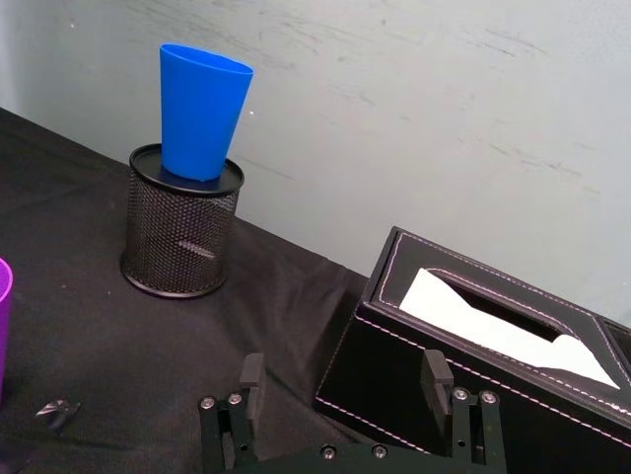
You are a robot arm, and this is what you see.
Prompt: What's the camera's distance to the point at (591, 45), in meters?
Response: Roughly 0.525 m

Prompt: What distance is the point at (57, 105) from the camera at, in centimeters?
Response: Roughly 84.3 cm

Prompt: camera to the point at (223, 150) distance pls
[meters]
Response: Roughly 0.281 m

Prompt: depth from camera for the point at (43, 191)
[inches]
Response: Roughly 14.9 in

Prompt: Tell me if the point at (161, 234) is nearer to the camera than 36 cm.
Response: Yep

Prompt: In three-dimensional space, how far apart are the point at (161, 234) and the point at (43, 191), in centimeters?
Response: Roughly 19.0 cm

